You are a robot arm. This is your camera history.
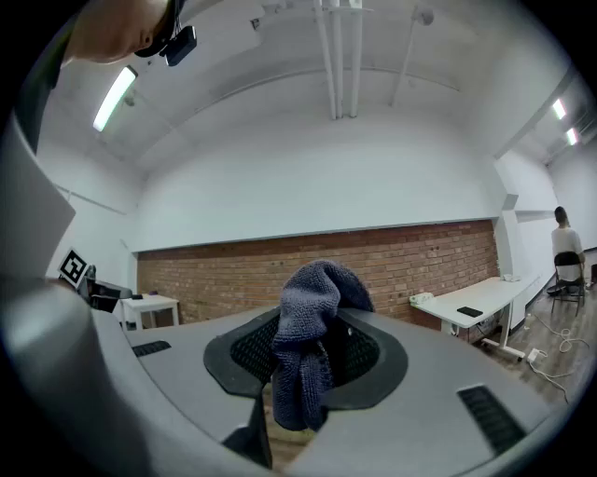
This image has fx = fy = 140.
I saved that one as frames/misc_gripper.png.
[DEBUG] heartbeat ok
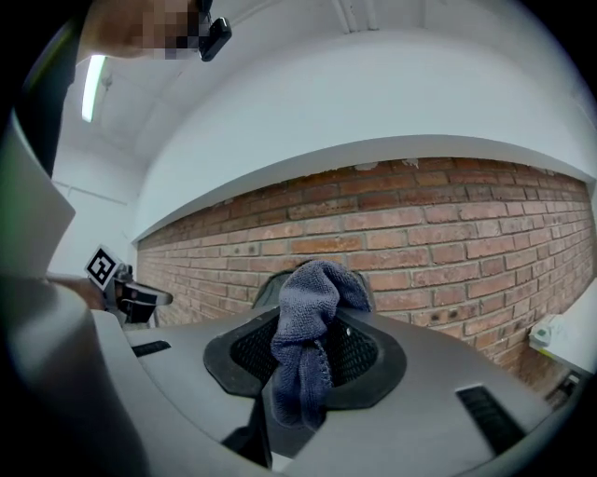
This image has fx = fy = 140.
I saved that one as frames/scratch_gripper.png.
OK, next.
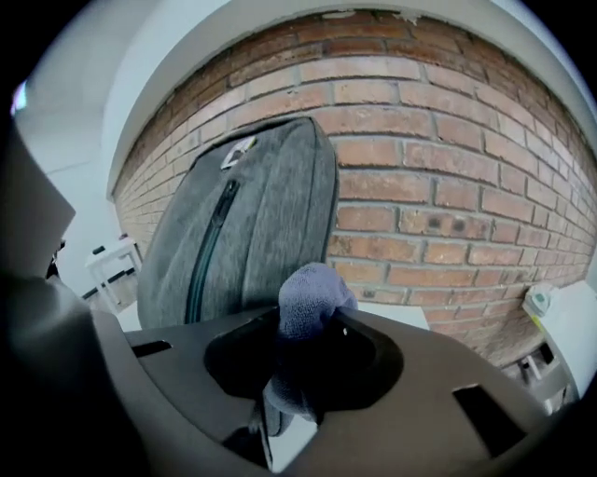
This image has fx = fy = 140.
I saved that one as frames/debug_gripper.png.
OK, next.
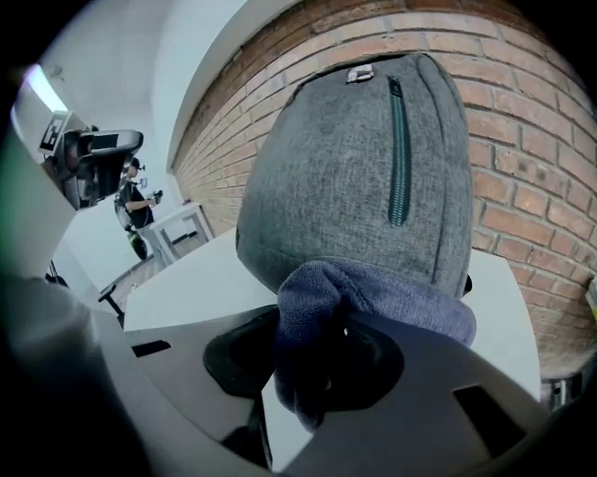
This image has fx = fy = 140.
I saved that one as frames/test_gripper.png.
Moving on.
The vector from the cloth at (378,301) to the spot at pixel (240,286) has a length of 241 mm.
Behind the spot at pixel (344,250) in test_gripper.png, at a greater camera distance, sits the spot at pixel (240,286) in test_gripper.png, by 151 mm.
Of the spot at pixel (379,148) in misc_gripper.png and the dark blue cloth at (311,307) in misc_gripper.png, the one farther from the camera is the spot at pixel (379,148) in misc_gripper.png.
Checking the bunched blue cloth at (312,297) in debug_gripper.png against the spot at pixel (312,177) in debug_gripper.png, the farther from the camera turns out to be the spot at pixel (312,177) in debug_gripper.png.
